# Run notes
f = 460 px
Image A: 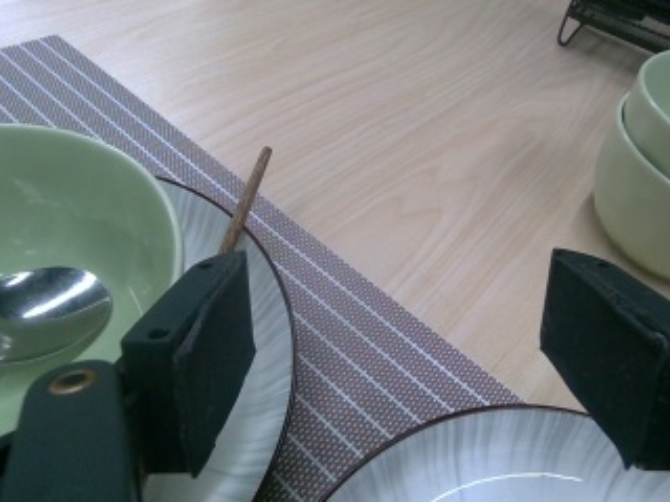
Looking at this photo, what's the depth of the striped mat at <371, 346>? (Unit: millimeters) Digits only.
196

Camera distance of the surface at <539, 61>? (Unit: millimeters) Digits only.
383

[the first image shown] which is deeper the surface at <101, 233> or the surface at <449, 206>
surface at <449, 206>

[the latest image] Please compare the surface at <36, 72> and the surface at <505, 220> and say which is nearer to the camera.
surface at <505, 220>

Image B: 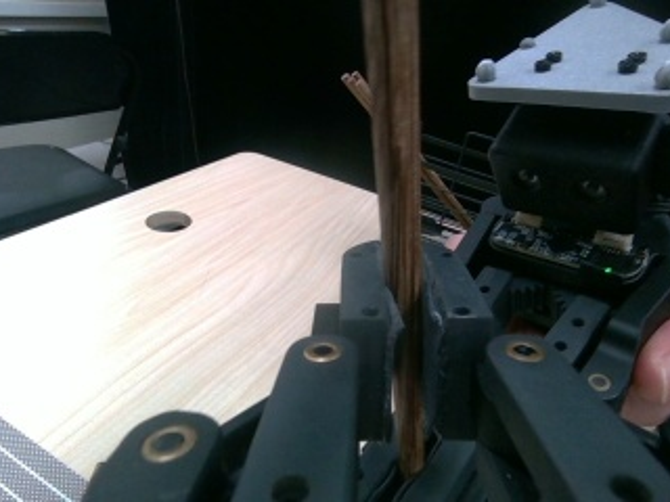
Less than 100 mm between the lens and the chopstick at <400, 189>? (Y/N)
Y.

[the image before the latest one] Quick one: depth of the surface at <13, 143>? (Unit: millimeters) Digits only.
152

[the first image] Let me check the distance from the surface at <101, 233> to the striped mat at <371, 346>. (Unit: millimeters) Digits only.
115

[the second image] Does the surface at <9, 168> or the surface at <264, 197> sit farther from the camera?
surface at <9, 168>

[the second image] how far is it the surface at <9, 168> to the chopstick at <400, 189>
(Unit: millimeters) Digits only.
1258

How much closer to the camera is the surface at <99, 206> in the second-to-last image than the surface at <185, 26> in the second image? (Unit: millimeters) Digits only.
1250

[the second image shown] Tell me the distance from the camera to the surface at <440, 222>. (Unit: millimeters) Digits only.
559

